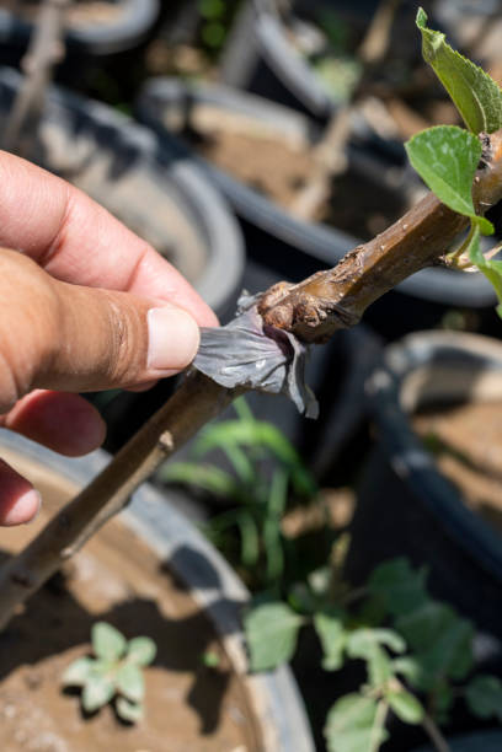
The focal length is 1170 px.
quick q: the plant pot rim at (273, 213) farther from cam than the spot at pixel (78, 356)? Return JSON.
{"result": true}

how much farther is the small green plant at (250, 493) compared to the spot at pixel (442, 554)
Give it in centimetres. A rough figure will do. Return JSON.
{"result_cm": 12}

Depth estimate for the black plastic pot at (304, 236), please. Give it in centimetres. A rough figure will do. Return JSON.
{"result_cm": 74}

